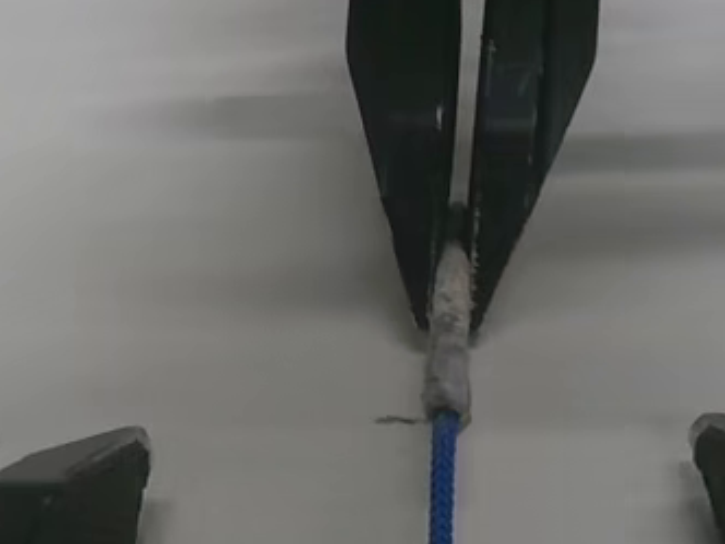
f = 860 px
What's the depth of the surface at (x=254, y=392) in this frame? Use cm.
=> 12.2
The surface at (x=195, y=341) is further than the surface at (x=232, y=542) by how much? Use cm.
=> 2.9
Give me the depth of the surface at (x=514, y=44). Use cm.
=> 12.2
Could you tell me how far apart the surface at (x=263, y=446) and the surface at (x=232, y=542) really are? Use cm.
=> 1.5
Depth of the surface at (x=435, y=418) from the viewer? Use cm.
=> 11.3
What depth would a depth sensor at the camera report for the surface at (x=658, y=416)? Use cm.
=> 11.3
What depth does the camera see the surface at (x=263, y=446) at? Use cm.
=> 11.4
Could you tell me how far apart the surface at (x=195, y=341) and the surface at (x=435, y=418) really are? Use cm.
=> 4.1
